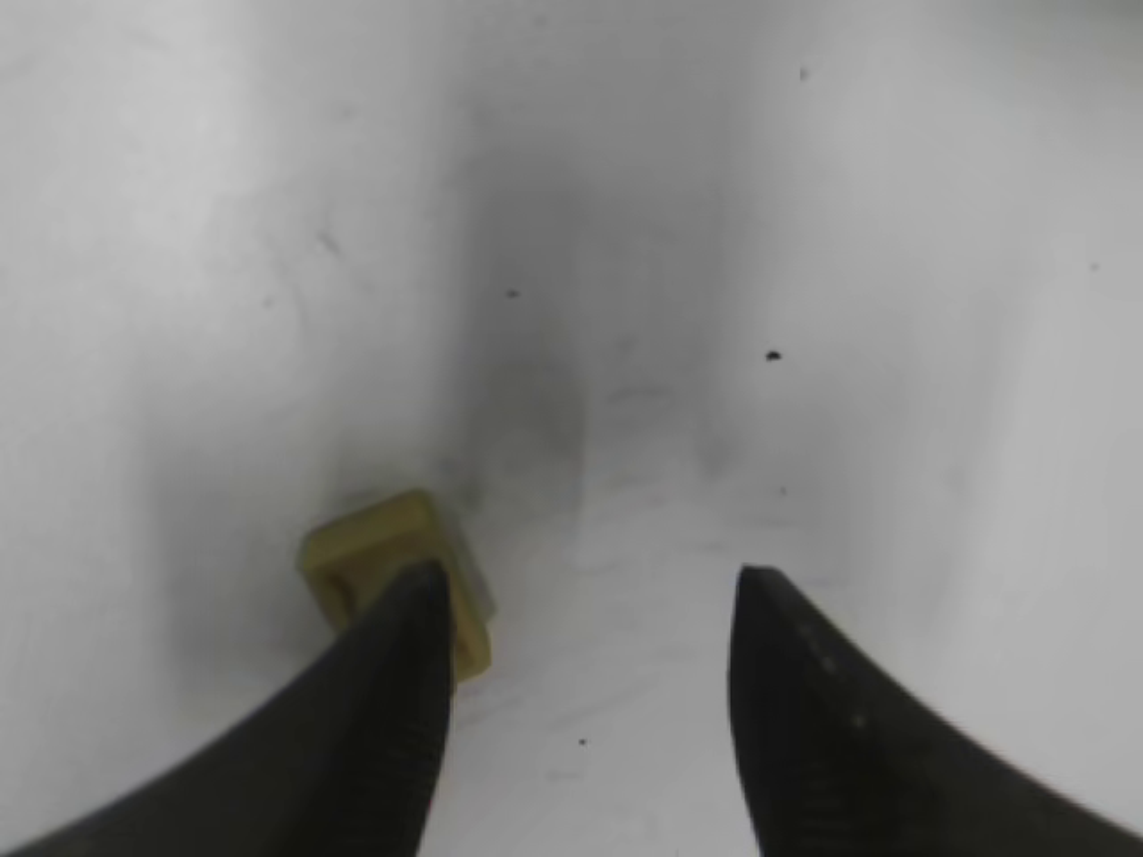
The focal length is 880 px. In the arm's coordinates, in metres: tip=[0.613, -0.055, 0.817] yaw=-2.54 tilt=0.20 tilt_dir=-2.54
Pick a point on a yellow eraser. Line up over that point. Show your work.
Yellow eraser: at (354, 554)
Spot straight below the gripper: (541, 500)
Gap right in the image ≈ -0.033 m
Gap up in the image ≈ -0.003 m
Image right, in the arm's axes = (cos(yaw), sin(yaw)) = (cos(-2.54), sin(-2.54)) = (-0.824, -0.566)
Image up, in the arm's axes = (-sin(yaw), cos(yaw)) = (0.566, -0.824)
Move = gap right × image right + gap up × image up = -0.033 × (-0.824, -0.566) + (-0.003) × (0.566, -0.824) = (0.025, 0.021) m
Target = tip + move = (0.613, -0.055) + (0.025, 0.021) = (0.638, -0.034) m
Length of the move = √(0.025² + 0.021²) = 0.033 m
Lined up before the move (within 0.02 m)? 0.033 ≥ 0.02, so no
